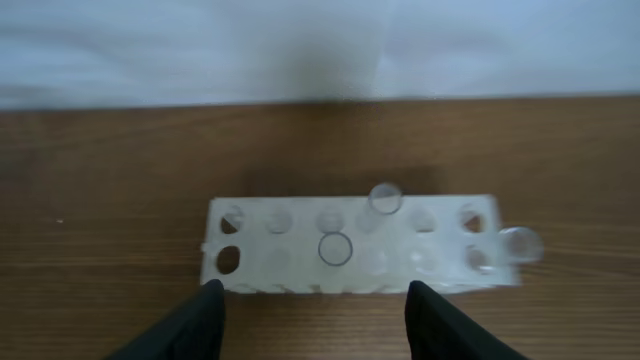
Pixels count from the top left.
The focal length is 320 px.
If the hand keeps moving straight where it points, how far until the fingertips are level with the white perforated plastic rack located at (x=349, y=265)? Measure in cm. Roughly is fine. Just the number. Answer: 8
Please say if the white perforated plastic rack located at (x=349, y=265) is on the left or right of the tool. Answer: right
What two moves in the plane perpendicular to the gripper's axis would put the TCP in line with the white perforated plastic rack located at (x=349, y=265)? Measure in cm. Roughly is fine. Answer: right by 2; down by 6
